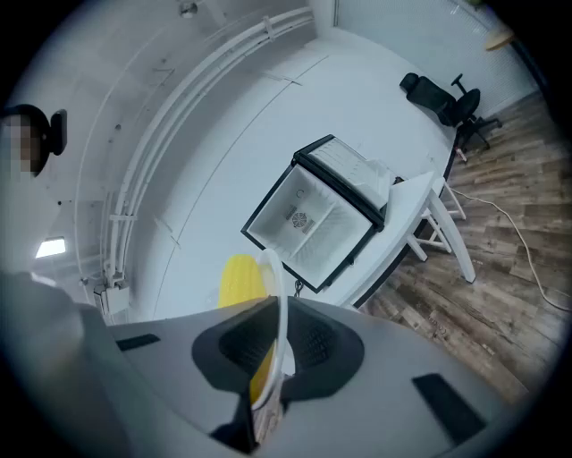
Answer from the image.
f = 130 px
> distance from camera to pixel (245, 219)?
1.32 meters
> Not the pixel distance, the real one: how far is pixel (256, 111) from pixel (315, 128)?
0.69 meters
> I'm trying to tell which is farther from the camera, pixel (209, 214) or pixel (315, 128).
Pixel (209, 214)
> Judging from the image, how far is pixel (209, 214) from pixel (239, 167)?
0.60 meters
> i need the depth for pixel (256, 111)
1.21 meters
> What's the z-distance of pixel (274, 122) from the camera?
1.19 meters
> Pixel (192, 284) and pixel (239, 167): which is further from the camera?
Pixel (192, 284)
